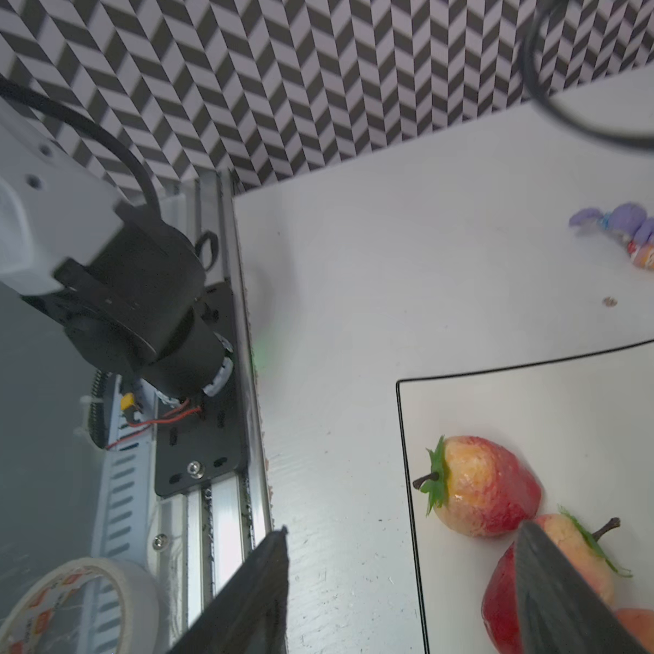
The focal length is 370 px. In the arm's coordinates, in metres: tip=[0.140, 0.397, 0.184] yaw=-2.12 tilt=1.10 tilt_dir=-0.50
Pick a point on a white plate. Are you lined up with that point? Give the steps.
White plate: pixel (604, 421)
Going straight down, the gripper lands at: (397, 588)
Error right in the image ≈ 0.157 m
Error up in the image ≈ 0.095 m
Image right, in the arm's axes = (cos(yaw), sin(yaw)) = (cos(-2.12), sin(-2.12)) = (-0.522, -0.853)
Image up, in the arm's axes = (-sin(yaw), cos(yaw)) = (0.853, -0.522)
Move = error right × image right + error up × image up = 0.157 × (-0.522, -0.853) + 0.095 × (0.853, -0.522) = (-0.001, -0.184) m
Goal = tip + move = (0.140, 0.397) + (-0.001, -0.184) = (0.139, 0.213) m
Length of the move = √((-0.001)² + (-0.184)²) = 0.184 m
Lined up (within 0.02 m)? 0.184 ≥ 0.02, so no
